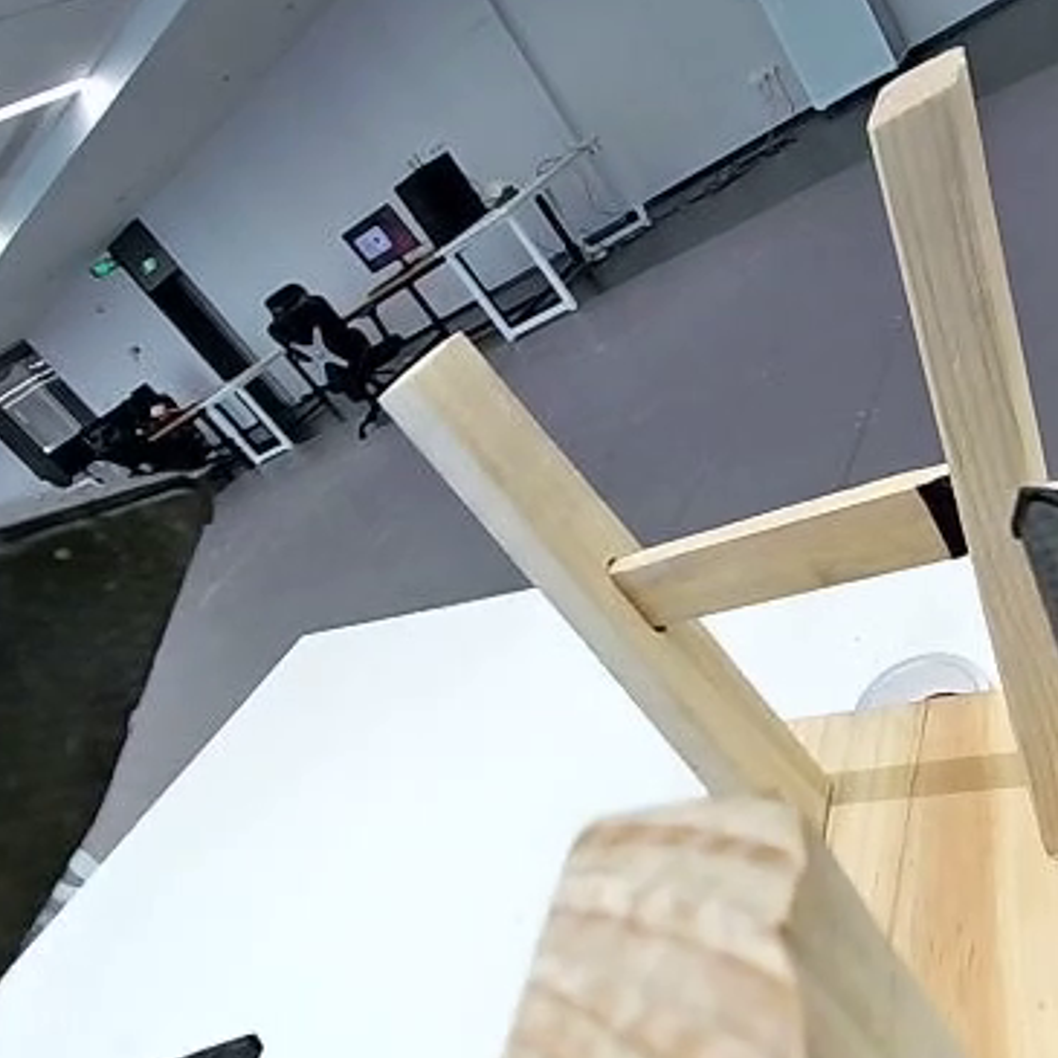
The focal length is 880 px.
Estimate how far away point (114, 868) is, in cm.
69.0
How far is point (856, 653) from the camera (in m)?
0.406
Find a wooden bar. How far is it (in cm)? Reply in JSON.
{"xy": [876, 529], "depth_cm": 23.3}
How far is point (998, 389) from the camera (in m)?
0.180
